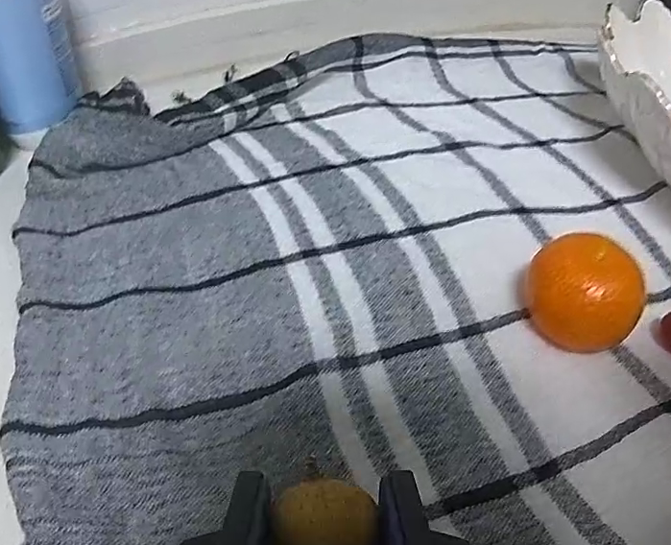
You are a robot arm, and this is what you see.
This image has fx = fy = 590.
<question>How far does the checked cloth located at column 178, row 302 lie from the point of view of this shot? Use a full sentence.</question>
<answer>The z-distance from the camera to the checked cloth located at column 178, row 302 is 233 mm.</answer>
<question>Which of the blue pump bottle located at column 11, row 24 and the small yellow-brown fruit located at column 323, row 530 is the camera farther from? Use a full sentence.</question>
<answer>Between the blue pump bottle located at column 11, row 24 and the small yellow-brown fruit located at column 323, row 530, the one lying at greater depth is the blue pump bottle.</answer>
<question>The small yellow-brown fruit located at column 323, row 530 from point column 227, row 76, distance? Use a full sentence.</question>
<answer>The small yellow-brown fruit located at column 323, row 530 and point column 227, row 76 sit about 358 mm from each other.</answer>
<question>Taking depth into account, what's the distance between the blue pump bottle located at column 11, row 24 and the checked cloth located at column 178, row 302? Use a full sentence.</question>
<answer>In the real scene, the blue pump bottle located at column 11, row 24 and the checked cloth located at column 178, row 302 are separated by 214 mm, point to point.</answer>
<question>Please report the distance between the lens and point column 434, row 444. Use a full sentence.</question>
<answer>By my estimate, point column 434, row 444 is 183 mm from the camera.</answer>
